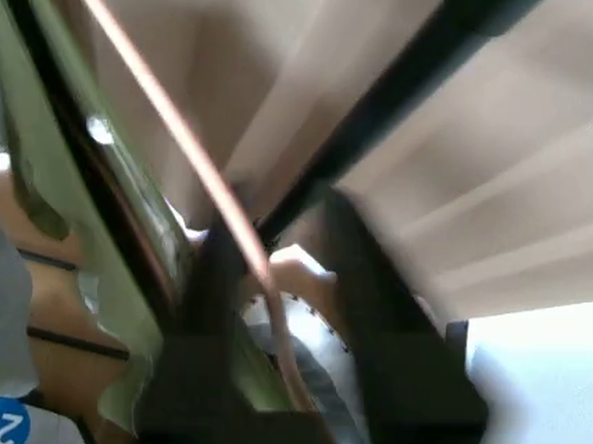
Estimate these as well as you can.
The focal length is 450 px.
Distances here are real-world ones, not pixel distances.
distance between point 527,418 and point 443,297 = 28.6 centimetres
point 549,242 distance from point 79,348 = 93.0 centimetres
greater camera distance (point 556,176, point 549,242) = Point 549,242
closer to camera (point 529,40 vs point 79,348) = Point 529,40
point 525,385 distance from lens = 98.5 centimetres
